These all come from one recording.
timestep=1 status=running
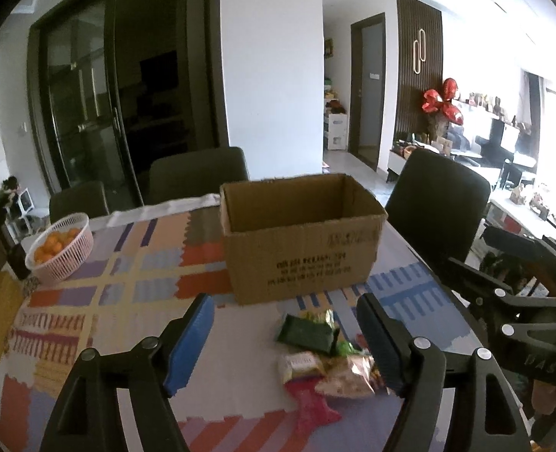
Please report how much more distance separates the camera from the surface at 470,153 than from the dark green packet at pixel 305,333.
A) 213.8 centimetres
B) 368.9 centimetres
A
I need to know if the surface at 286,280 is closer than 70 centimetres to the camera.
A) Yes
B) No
A
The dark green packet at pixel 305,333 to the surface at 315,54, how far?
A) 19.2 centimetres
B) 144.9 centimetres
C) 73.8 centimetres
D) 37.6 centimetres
B
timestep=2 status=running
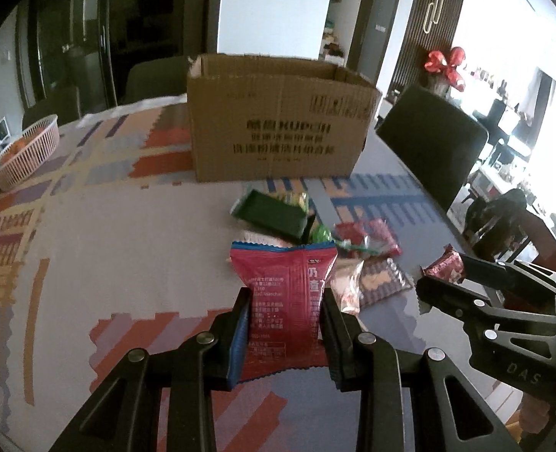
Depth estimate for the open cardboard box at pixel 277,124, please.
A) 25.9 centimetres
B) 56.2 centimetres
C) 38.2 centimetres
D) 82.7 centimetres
A
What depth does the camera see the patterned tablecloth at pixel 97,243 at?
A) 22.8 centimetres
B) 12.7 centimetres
A
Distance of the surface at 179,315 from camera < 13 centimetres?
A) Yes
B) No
B
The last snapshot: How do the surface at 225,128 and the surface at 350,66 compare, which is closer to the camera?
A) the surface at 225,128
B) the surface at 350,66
A
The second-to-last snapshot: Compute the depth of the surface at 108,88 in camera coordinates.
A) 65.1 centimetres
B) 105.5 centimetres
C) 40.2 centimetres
B
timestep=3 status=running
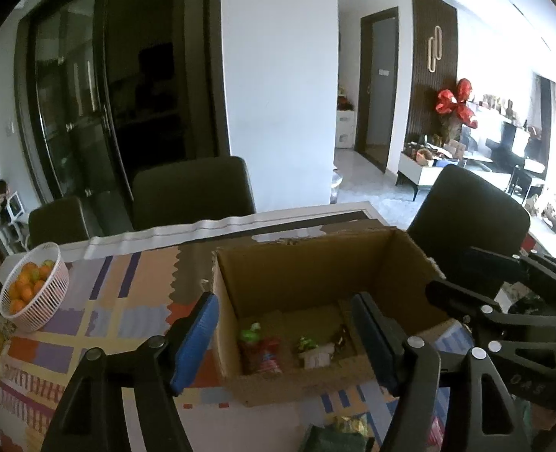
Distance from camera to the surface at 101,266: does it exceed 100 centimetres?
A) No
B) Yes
A
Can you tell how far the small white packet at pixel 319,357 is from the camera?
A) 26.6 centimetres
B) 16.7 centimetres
A
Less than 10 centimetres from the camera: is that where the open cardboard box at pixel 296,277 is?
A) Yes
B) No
B
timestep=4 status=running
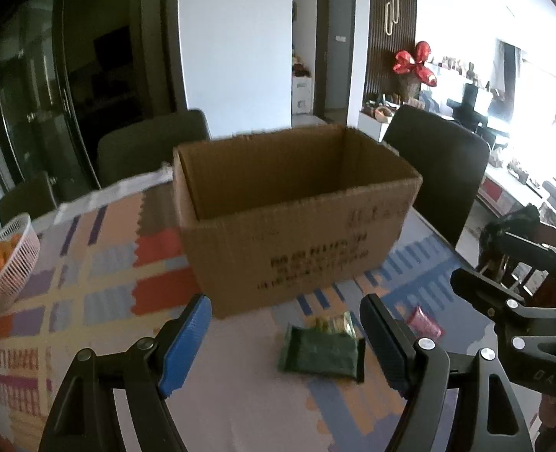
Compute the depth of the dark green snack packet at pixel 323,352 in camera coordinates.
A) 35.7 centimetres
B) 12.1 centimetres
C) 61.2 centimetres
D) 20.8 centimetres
D
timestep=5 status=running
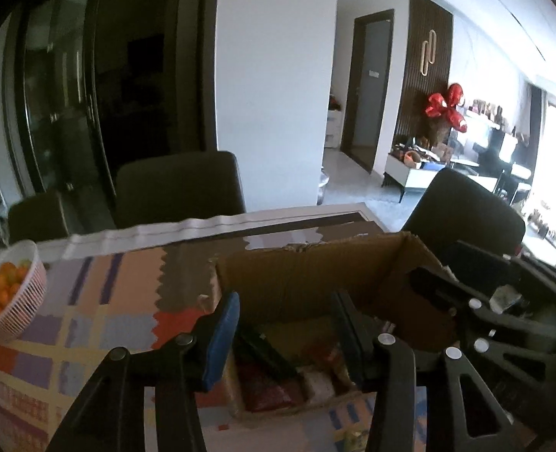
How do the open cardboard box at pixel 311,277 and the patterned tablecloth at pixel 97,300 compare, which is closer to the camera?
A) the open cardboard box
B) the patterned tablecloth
A
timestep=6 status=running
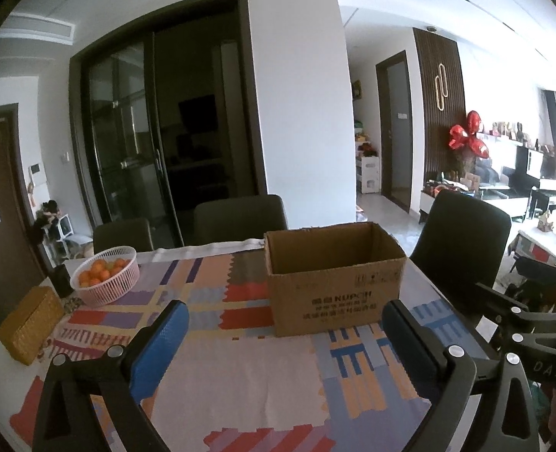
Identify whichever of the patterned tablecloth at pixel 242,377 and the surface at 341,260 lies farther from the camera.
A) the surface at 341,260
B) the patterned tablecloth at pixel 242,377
A
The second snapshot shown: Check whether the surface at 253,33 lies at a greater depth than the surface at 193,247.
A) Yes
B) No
A
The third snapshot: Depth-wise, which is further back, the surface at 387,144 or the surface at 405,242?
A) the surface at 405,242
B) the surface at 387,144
B
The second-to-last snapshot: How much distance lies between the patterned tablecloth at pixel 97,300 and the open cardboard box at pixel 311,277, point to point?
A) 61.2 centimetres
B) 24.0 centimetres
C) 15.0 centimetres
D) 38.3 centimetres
D
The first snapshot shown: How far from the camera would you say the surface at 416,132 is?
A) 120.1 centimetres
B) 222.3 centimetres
B
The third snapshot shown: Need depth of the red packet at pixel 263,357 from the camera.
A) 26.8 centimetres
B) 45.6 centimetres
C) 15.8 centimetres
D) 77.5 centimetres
A
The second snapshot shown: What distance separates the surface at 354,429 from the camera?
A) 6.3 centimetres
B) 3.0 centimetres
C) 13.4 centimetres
C
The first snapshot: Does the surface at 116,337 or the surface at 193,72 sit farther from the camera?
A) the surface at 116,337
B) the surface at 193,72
B
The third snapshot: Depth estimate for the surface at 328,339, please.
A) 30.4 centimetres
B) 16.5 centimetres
A
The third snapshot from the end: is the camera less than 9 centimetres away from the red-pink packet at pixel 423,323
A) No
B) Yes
A
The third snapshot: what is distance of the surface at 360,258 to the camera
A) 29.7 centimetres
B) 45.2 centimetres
A
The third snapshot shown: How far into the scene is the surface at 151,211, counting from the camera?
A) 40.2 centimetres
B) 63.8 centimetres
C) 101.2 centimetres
B
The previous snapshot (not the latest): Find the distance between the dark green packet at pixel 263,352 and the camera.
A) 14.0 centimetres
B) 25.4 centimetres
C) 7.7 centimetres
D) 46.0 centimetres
B
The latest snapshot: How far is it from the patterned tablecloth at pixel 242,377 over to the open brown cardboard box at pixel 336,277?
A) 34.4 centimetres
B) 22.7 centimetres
B
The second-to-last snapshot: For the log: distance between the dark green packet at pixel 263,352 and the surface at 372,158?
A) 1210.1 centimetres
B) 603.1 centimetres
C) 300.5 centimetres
C
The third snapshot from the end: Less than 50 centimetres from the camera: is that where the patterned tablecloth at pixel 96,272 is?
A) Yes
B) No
A
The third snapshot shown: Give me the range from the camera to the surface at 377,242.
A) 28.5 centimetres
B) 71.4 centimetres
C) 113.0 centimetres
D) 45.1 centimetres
A
